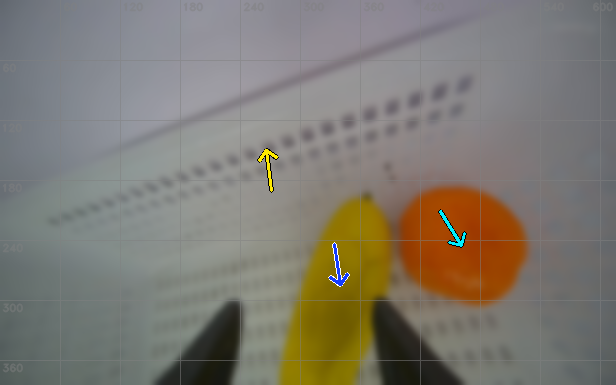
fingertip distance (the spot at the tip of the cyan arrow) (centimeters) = 8.7
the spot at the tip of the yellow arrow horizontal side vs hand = left
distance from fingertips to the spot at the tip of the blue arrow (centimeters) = 3.3
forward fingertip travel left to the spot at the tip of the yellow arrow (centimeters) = 5.2
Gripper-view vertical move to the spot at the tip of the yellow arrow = up
